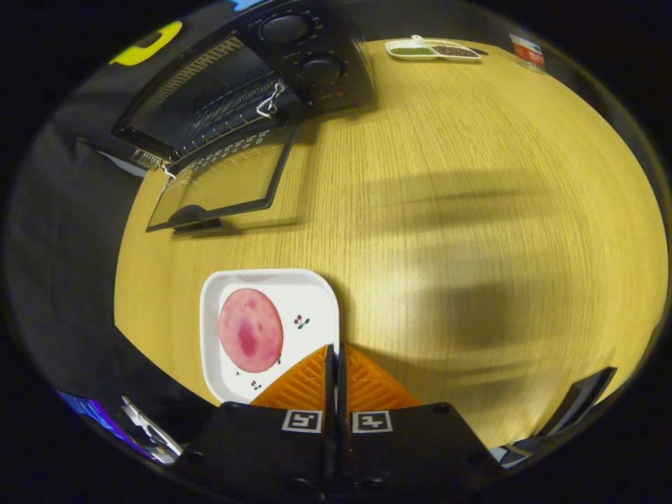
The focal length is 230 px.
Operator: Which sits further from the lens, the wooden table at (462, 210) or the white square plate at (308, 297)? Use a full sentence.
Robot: In this photo, of the white square plate at (308, 297) and the wooden table at (462, 210), the more distant one is the white square plate.
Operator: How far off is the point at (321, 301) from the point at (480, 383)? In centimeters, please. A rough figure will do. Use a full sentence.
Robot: The distance from the point at (480, 383) to the point at (321, 301) is 14 centimeters.
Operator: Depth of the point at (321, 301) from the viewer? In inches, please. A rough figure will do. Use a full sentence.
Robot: The point at (321, 301) lies at roughly 7 inches from the camera.
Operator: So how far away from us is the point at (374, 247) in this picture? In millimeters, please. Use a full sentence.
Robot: The point at (374, 247) lies at roughly 167 millimeters from the camera.
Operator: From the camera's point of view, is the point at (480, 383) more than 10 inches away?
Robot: No.
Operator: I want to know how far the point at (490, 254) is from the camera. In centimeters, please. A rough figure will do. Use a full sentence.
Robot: Relative to the camera, the point at (490, 254) sits at a depth of 13 centimeters.
